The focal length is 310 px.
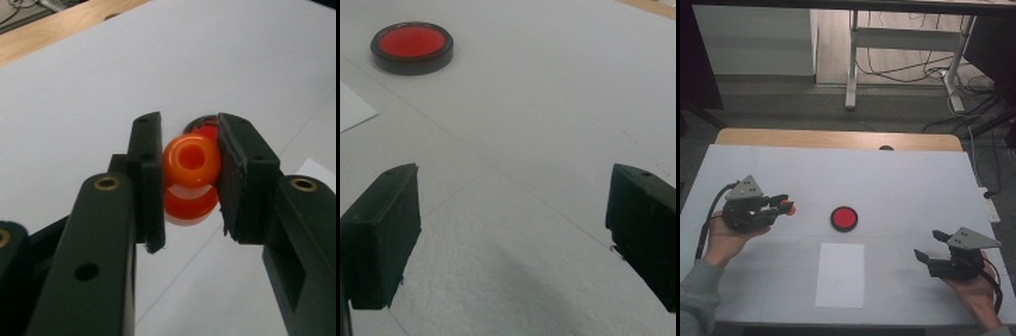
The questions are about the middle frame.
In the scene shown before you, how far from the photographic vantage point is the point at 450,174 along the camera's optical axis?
0.578 ft

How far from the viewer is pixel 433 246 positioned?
0.15m

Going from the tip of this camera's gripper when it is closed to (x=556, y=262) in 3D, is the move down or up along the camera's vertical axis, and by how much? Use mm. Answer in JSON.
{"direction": "down", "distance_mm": 39}

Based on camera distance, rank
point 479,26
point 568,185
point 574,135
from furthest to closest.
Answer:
1. point 479,26
2. point 574,135
3. point 568,185

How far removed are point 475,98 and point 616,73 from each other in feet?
0.41

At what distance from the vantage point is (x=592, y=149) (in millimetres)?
200

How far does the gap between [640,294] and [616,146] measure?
0.315ft

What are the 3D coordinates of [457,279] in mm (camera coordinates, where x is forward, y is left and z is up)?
(137, 23, -51)

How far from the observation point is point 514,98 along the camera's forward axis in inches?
9.01

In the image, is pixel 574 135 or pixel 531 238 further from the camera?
pixel 574 135

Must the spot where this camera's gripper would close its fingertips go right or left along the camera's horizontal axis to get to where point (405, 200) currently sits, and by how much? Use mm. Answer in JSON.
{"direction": "left", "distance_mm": 29}

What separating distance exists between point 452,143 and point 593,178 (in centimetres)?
8.9

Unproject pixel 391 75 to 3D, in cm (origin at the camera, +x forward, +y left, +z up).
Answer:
(23.8, 9.4, 7.5)

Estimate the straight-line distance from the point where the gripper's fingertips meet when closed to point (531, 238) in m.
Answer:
0.05

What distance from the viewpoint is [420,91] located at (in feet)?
0.74

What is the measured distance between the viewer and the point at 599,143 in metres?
0.20

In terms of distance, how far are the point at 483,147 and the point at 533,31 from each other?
170 millimetres

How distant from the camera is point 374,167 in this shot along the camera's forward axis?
175mm

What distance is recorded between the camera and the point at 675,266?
0.07m

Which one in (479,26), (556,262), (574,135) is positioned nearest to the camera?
(556,262)

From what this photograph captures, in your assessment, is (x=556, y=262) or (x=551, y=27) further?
(x=551, y=27)

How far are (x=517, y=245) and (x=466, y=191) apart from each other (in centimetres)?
4.2

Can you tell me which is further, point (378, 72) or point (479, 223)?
point (378, 72)

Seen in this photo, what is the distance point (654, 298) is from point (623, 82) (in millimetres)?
175

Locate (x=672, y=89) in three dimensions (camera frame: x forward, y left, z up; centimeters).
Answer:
(25.3, -13.2, 6.4)

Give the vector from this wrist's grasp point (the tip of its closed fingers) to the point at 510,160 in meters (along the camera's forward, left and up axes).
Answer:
(0.075, 0.000, 0.011)

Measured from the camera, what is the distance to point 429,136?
0.642 ft
